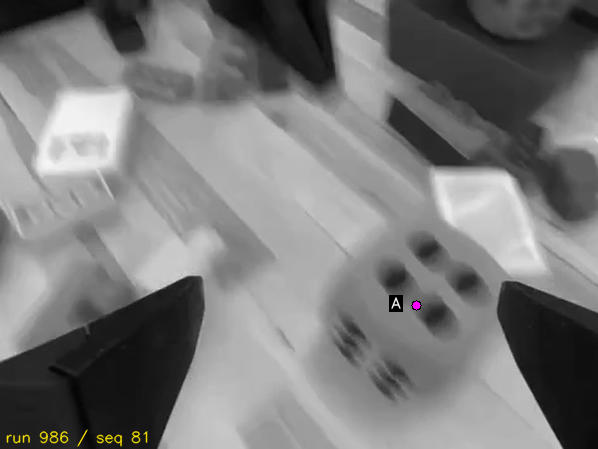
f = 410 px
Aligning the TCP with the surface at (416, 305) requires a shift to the right.
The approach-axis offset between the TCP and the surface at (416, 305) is 7.5cm.
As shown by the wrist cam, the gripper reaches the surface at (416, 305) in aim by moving down.
